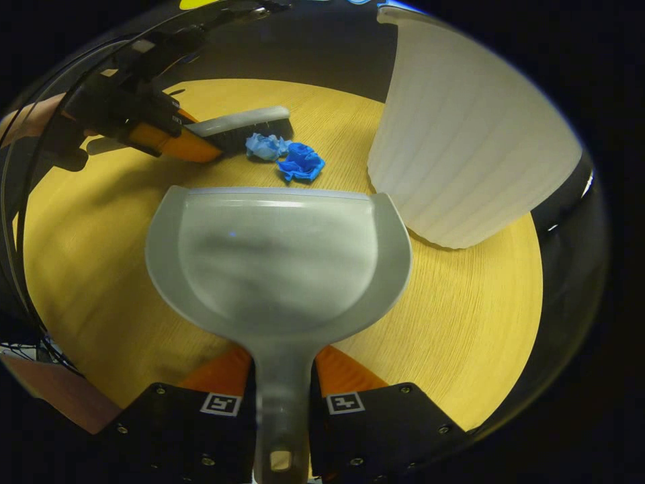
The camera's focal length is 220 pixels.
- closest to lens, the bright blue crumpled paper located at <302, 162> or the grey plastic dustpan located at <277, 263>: the grey plastic dustpan
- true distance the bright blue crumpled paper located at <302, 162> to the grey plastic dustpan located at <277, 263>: 5.6 inches
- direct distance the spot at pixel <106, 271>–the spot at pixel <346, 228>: 10.7 inches
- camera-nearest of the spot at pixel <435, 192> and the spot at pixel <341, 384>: the spot at pixel <341, 384>
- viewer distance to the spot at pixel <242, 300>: 5.8 inches
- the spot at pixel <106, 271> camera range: 5.8 inches
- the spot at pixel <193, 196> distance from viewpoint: 6.7 inches
